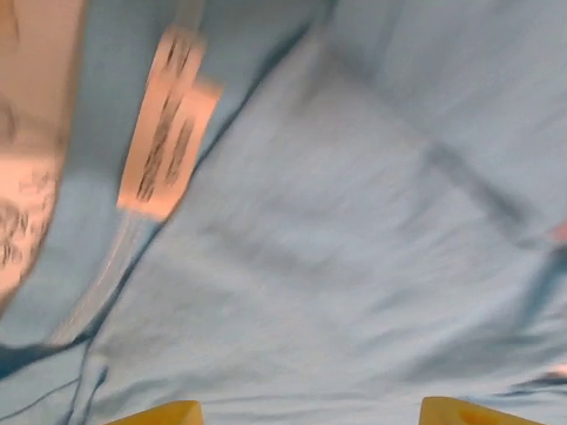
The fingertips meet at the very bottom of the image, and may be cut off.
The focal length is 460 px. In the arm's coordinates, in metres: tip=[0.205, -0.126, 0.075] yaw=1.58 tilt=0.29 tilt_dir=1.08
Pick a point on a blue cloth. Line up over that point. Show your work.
Blue cloth: pixel (355, 262)
Spot straight below the gripper: (256, 246)
Error right in the image ≈ 0.034 m
Error up in the image ≈ -0.013 m
Image right, in the arm's axes = (cos(yaw), sin(yaw)) = (cos(1.58), sin(1.58)) = (-0.009, 1.000)
Image up, in the arm's axes = (-sin(yaw), cos(yaw)) = (-1.000, -0.009)
Move = error right × image right + error up × image up = 0.034 × (-0.009, 1.000) + (-0.013) × (-1.000, -0.009) = (0.013, 0.034) m
Target = tip + move = (0.205, -0.126) + (0.013, 0.034) = (0.218, -0.092) m
Length of the move = √(0.013² + 0.034²) = 0.036 m
Lined up to begin with (within 0.02 m)? 0.036 ≥ 0.02, so no
